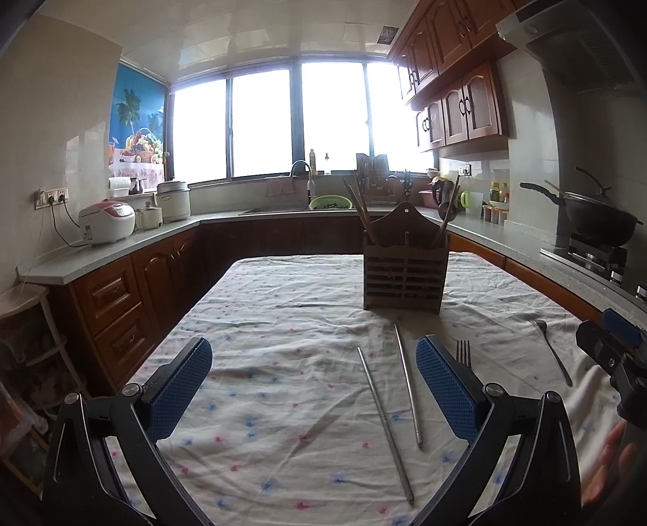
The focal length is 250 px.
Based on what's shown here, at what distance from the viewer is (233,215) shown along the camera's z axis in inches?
62.92

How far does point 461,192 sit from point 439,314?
1735 millimetres

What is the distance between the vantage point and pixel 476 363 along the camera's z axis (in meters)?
0.258

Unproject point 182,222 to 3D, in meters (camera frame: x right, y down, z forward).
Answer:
(-0.857, -0.286, 1.492)

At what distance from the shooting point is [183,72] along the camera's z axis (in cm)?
170.1

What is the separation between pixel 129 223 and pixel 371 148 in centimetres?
200.3

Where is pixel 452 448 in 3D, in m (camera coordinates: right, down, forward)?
(0.128, 0.167, 0.154)

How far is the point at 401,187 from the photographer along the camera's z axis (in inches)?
71.17

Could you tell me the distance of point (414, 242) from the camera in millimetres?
429

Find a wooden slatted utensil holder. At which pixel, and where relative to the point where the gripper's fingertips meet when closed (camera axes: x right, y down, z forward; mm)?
[405,268], offset (156, -29, 263)

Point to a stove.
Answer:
(585, 259)

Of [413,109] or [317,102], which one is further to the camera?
[317,102]

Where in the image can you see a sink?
(275, 210)

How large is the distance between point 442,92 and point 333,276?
159.7 centimetres

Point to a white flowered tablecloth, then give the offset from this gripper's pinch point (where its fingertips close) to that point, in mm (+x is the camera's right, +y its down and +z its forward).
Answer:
[282,307], offset (-52, 41, 321)

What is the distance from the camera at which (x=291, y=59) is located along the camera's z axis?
1.791 m

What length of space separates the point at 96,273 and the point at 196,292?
86.3 centimetres

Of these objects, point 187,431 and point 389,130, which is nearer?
point 187,431

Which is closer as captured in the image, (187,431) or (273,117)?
(187,431)

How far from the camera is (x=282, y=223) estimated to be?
5.095ft

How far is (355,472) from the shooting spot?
0.497ft
